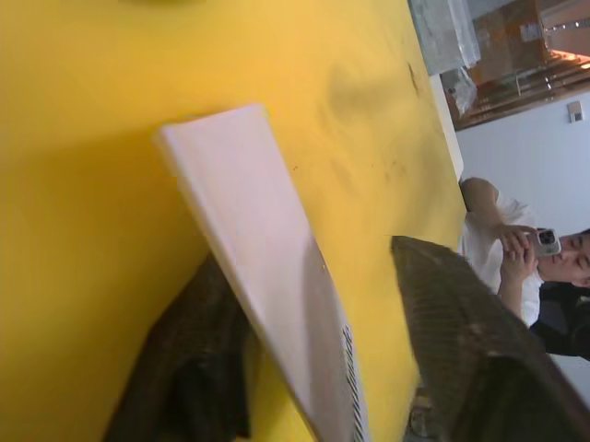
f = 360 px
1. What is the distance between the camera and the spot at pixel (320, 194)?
14.8 cm.
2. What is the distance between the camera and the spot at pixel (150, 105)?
8.5 cm.
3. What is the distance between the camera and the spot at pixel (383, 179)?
21.7 cm.
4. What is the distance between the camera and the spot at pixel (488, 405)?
6.0 cm.
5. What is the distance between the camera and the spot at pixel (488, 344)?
5.9 cm.
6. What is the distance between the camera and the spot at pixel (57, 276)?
6.2 cm.
